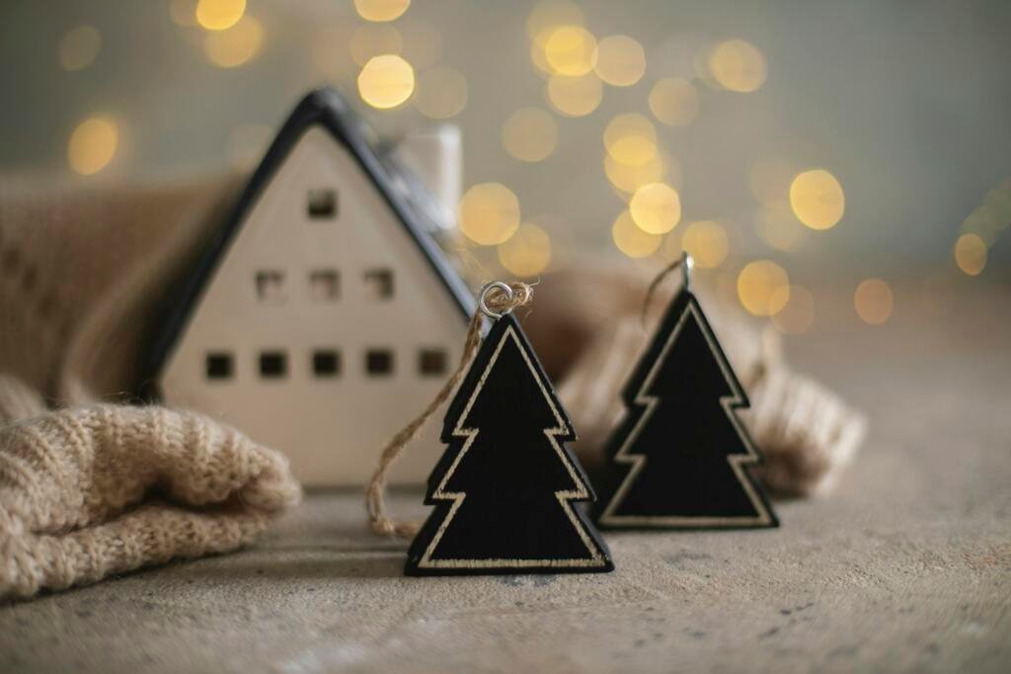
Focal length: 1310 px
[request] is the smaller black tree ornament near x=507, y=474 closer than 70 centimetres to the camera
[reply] yes
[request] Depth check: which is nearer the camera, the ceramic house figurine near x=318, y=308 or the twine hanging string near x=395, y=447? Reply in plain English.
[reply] Should be the twine hanging string.
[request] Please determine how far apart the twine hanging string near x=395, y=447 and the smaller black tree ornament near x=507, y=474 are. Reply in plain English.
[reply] About 3.4 centimetres, straight-line.
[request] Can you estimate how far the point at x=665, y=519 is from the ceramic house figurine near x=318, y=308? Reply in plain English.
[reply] Close to 13.0 centimetres.
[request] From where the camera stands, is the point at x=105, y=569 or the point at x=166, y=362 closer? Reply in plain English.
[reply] The point at x=105, y=569 is the nearer one.
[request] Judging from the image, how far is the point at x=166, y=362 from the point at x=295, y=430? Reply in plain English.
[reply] Best guess: 4.7 centimetres.
